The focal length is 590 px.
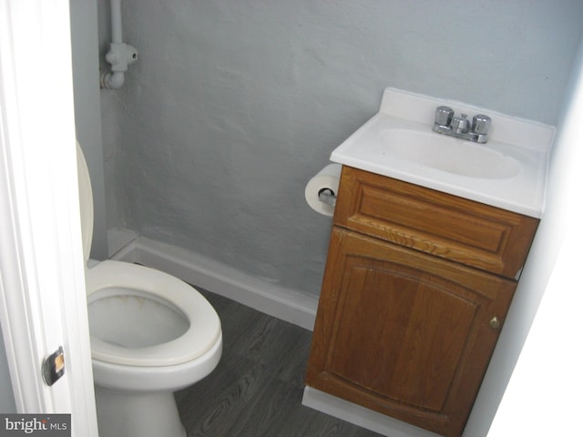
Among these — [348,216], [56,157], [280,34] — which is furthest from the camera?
[280,34]

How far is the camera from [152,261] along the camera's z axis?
234cm

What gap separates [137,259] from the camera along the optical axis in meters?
2.36

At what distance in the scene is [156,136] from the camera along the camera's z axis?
6.95 feet

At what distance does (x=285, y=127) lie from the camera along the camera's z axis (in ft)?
6.28

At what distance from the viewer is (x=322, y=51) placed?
5.79ft

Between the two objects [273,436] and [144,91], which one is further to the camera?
[144,91]

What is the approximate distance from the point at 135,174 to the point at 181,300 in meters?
0.82

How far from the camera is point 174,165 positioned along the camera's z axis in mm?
2145

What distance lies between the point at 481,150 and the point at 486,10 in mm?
368

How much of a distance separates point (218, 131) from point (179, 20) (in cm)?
37

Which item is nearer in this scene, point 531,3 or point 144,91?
point 531,3

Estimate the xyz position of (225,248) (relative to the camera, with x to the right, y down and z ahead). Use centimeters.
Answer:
(-25, 11, 221)

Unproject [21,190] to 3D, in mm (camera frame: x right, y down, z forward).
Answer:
(-284, -29, 625)

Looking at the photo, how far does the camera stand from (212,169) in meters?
2.09

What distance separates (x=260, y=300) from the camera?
7.18ft

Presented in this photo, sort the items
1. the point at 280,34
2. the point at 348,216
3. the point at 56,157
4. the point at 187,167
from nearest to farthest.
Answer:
the point at 56,157, the point at 348,216, the point at 280,34, the point at 187,167

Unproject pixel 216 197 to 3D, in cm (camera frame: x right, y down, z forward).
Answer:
(-27, -8, 213)

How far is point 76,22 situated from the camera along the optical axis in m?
1.67

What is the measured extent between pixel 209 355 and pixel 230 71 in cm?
94

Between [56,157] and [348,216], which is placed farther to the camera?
[348,216]

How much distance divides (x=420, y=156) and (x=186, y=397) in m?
1.01

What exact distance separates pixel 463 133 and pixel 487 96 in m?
0.13
